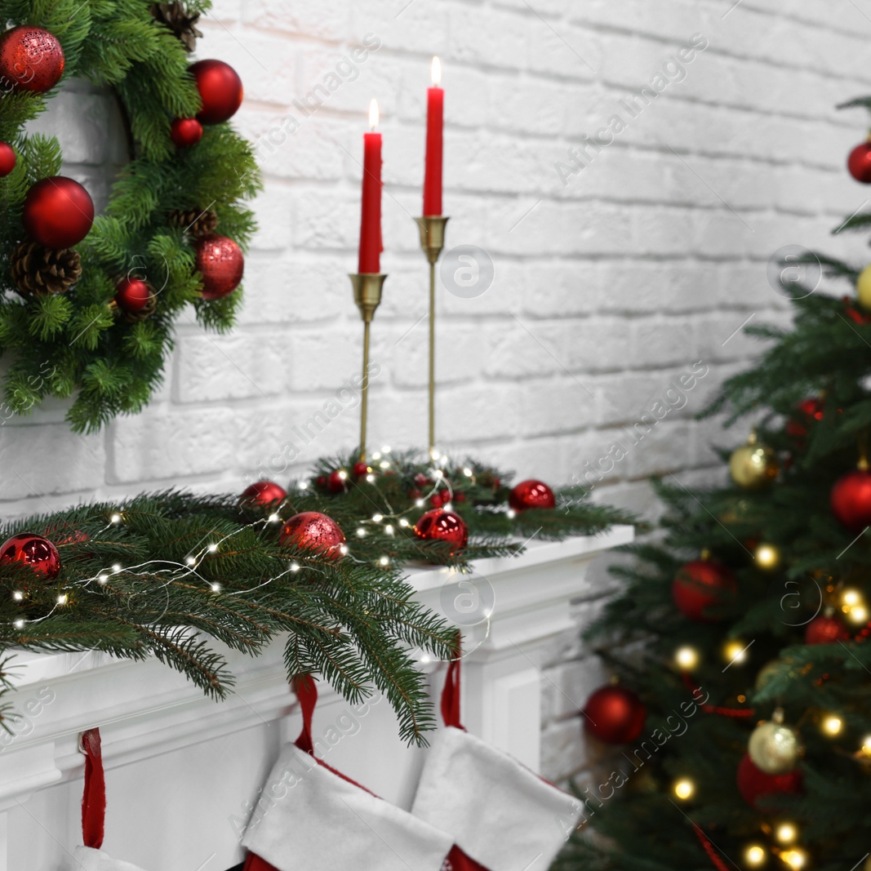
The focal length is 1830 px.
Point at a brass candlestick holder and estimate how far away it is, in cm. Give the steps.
Location: (432, 248)
Endpoints: (428, 452), (432, 215)
Apparent size = √((432 - 428)² + (452 - 215)²) = 237 px
Physical size ≈ 24.7 cm
Distance = focal length · physical size / apparent size = 1830 · 24.7 / 237 = 190.7 cm
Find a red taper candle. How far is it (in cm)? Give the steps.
Location: (371, 198)
Endpoints: (370, 272), (374, 100)
Apparent size = √((374 - 370)² + (272 - 100)²) = 172 px
Physical size ≈ 17.3 cm
Distance = focal length · physical size / apparent size = 1830 · 17.3 / 172 = 184.1 cm
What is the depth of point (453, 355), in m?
2.298
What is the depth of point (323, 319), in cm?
210.7
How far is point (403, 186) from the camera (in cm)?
220.3
